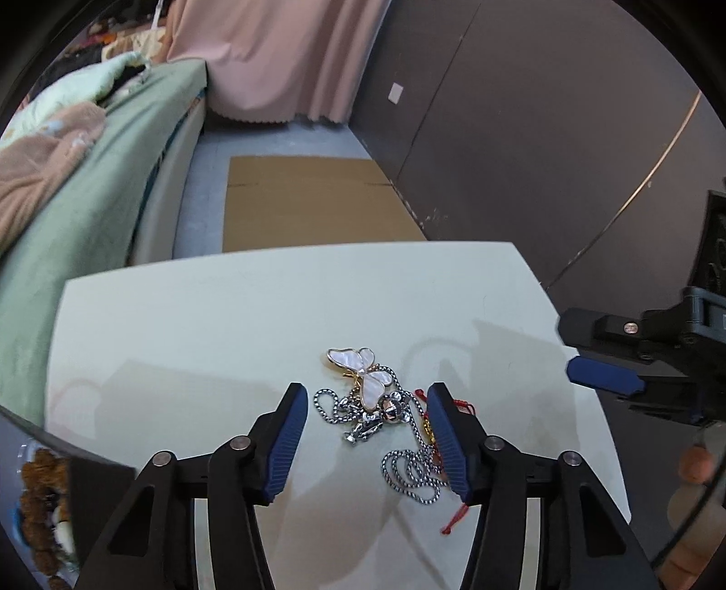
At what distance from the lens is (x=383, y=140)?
1.149 meters

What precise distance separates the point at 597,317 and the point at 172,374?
21.4cm

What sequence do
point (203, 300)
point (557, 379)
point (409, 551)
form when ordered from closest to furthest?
1. point (409, 551)
2. point (203, 300)
3. point (557, 379)

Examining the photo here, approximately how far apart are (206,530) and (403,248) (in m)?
0.236

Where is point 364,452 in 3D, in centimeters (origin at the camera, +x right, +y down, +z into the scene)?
(0.1, 8.2, 13.0)

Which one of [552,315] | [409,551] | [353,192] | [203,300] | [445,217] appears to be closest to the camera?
[409,551]

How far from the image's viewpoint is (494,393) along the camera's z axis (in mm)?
172

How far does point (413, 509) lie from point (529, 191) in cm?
70.3

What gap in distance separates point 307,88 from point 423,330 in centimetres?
144.9

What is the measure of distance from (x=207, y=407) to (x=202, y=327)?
0.048 meters

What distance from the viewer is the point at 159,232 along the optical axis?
1.439 ft

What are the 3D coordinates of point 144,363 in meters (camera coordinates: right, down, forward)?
(-0.124, 0.036, 0.120)

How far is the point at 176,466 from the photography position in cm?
5.8

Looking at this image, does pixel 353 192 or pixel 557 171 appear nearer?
pixel 557 171

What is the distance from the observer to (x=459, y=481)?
0.066 m

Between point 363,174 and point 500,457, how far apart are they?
1.222 metres

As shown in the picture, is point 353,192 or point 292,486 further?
point 353,192

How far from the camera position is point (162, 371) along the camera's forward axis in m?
0.122

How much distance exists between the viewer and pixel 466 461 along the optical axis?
6.6 cm

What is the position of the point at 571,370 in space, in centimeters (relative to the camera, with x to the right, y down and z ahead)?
(13.7, 4.7, 14.1)

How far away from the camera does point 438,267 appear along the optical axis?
22.7cm

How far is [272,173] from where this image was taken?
3.260 ft

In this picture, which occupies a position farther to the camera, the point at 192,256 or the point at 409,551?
the point at 192,256
